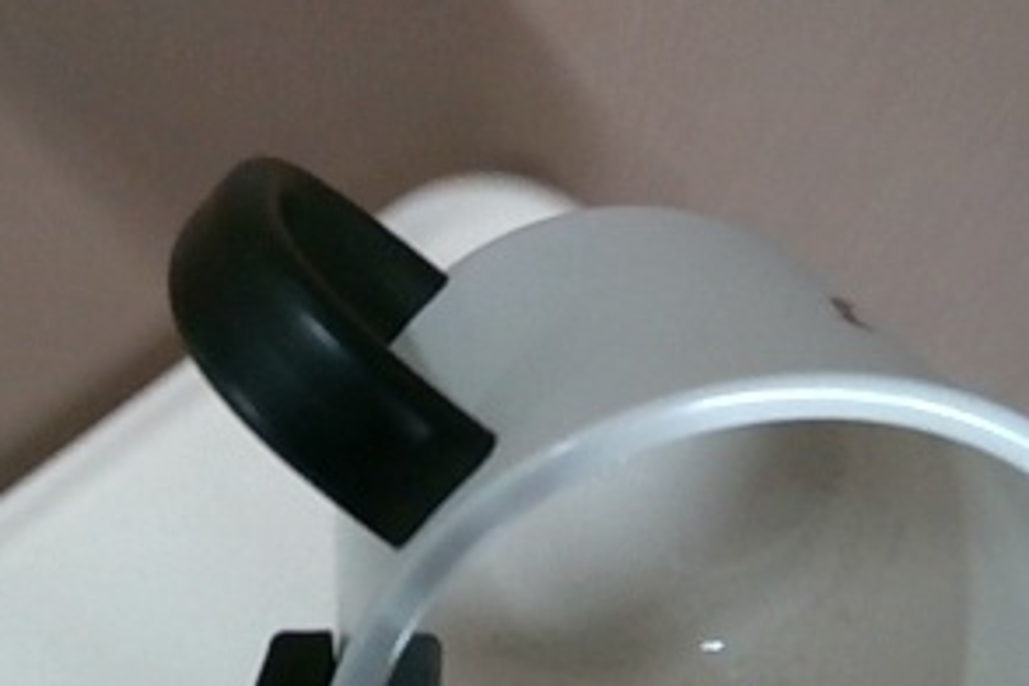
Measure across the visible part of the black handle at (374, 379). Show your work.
Real span ≈ 3.8 cm
Opposite edges: (197, 210), (471, 471)
Apparent span = √((471 - 197)² + (471 - 210)²) = 378 px
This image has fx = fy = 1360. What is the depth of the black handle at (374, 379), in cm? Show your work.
Depth = focal length · real span / apparent span = 1360 · 3.8 / 378 = 13.7 cm
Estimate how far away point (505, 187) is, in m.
0.300
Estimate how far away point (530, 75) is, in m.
0.300
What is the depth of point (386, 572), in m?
0.133
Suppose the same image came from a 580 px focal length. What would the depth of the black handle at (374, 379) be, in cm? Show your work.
Depth = focal length · real span / apparent span = 580 · 3.8 / 378 = 5.8 cm
